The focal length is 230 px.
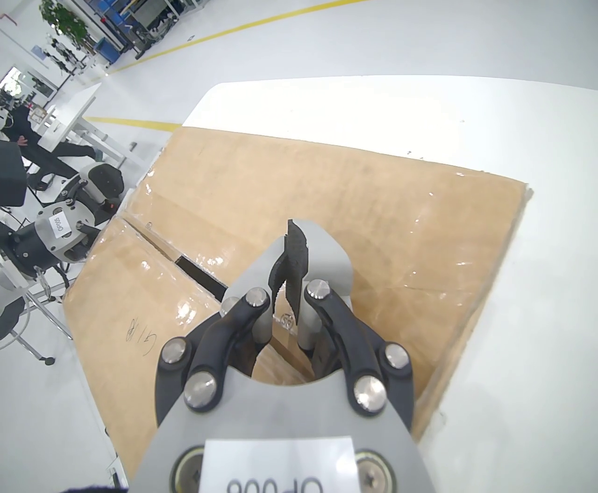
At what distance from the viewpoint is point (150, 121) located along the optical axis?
2359 mm

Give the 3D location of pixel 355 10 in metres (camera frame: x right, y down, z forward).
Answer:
(0.460, -1.691, 1.549)

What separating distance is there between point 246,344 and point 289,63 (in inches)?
81.10

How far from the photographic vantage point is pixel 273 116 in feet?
1.491

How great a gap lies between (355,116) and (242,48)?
8.061 feet

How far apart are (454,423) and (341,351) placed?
0.213 meters

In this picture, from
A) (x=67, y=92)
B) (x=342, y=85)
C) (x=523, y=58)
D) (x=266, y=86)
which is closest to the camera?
(x=342, y=85)

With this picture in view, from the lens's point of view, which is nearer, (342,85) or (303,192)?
(303,192)

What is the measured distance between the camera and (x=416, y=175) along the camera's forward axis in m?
0.112

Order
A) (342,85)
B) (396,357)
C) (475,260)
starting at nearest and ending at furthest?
(396,357) < (475,260) < (342,85)

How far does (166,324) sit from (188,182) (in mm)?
123

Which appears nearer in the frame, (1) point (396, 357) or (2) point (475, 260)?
(1) point (396, 357)

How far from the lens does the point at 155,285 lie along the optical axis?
169 millimetres

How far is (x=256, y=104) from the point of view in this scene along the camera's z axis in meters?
0.502

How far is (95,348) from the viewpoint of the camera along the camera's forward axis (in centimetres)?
17.4

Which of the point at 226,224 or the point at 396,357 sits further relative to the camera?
the point at 226,224

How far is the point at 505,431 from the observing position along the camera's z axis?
0.163m

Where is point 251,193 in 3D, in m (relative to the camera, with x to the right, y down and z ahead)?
(-0.032, -0.033, 0.166)

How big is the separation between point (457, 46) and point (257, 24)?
201.8cm

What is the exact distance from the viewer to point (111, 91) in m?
3.787

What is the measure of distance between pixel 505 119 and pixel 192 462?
39.6 cm

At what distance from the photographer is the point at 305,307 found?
0.085 m

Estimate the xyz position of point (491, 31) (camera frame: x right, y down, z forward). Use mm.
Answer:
(1024, -1066, 1012)
